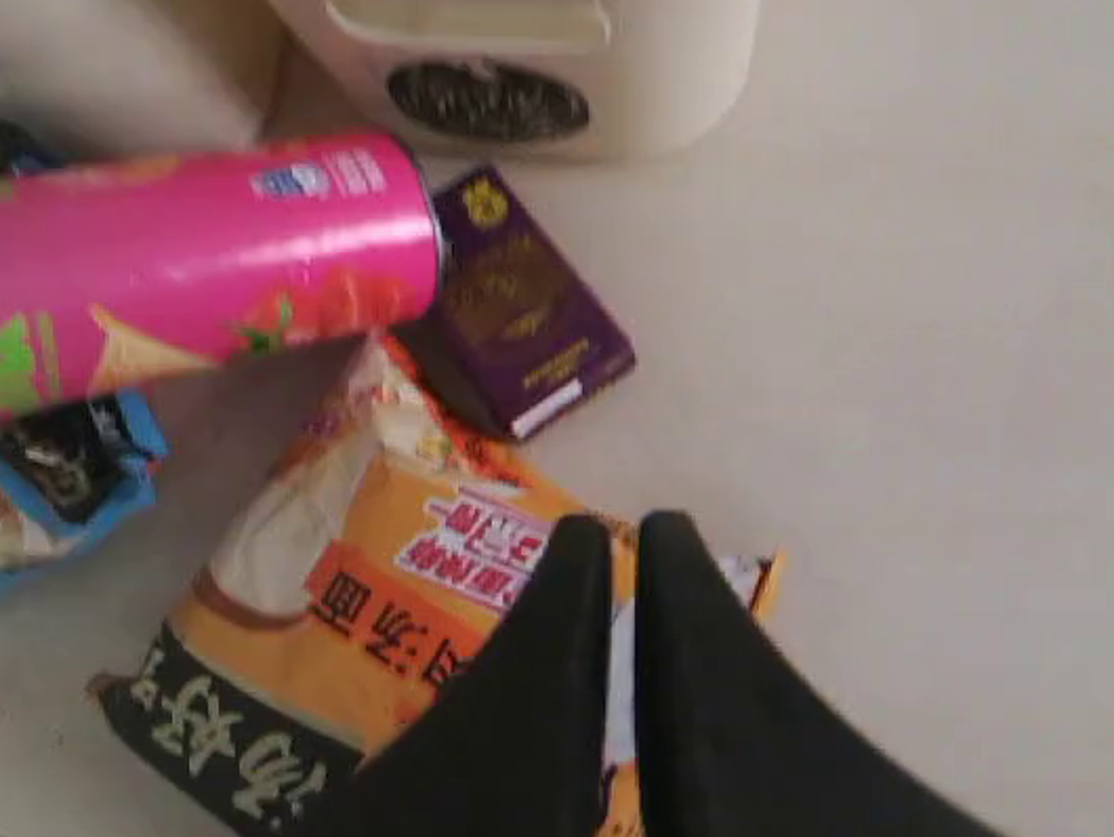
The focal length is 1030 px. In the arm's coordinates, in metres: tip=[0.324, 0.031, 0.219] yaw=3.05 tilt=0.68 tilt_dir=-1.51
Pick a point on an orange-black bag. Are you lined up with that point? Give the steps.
Orange-black bag: at (362, 629)
Spot straight below the gripper: (697, 625)
Error right in the image ~ -0.094 m
Error up in the image ~ -0.004 m
Image right, in the arm's axes = (cos(yaw), sin(yaw)) = (cos(3.05), sin(3.05)) = (-0.996, 0.091)
Image up, in the arm's axes = (-sin(yaw), cos(yaw)) = (-0.091, -0.996)
Move = error right * image right + error up * image up = -0.094 * (-0.996, 0.091) + (-0.004) * (-0.091, -0.996) = (0.094, -0.005) m
Goal = tip + move = (0.324, 0.031) + (0.094, -0.005) = (0.418, 0.026) m
Length of the move = sqrt(0.094**2 + (-0.005)**2) = 0.094 m
Lined up (within 0.02 m)? 0.094 >= 0.02, so no
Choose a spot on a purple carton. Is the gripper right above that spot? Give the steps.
Purple carton: at (520, 303)
Spot straight below the gripper: (697, 625)
Error right in the image ~ -0.057 m
Error up in the image ~ 0.101 m
Image right, in the arm's axes = (cos(yaw), sin(yaw)) = (cos(3.05), sin(3.05)) = (-0.996, 0.091)
Image up, in the arm's axes = (-sin(yaw), cos(yaw)) = (-0.091, -0.996)
Move = error right * image right + error up * image up = -0.057 * (-0.996, 0.091) + 0.101 * (-0.091, -0.996) = (0.048, -0.106) m
Goal = tip + move = (0.324, 0.031) + (0.048, -0.106) = (0.372, -0.075) m
Length of the move = sqrt(0.048**2 + (-0.106)**2) = 0.116 m
Lined up (within 0.02 m)? 0.116 >= 0.02, so no
